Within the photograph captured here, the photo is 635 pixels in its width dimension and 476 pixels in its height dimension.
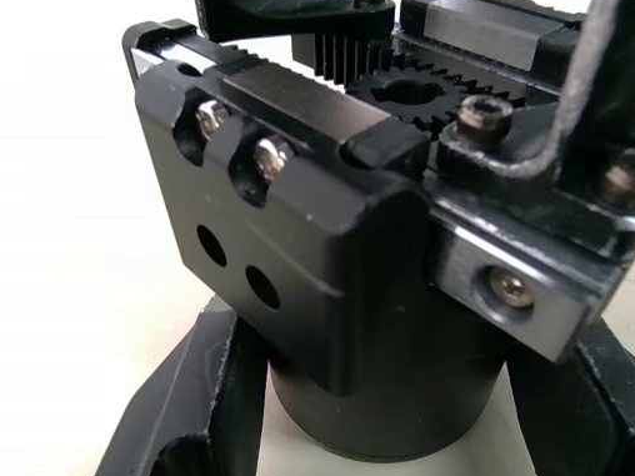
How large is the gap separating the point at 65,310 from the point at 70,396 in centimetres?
2.3

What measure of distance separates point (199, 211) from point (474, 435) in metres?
0.067

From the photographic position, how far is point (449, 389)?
0.230ft

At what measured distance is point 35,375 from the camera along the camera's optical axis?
0.102 metres

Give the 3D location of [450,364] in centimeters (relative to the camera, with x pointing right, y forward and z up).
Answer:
(1.8, 6.4, -1.7)

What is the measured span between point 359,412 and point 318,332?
26mm

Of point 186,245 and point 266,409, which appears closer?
point 186,245

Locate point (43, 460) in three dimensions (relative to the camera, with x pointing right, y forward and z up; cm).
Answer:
(-5.0, 9.0, -4.0)

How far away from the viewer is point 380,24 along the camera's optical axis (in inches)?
2.78

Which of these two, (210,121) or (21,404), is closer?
(210,121)

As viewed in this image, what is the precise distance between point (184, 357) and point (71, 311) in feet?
0.199

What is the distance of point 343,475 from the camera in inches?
3.38

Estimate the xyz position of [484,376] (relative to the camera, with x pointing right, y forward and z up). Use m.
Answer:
(0.026, 0.073, -0.021)

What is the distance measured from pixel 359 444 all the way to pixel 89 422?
5.3 centimetres

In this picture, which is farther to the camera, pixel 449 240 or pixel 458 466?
pixel 458 466

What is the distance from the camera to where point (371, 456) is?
7.9 cm

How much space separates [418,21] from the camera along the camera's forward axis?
0.070 m

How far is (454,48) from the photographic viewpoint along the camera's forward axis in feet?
0.225

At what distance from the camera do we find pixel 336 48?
0.072m

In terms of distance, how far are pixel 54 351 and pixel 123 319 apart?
0.015m

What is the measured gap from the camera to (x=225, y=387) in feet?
0.203
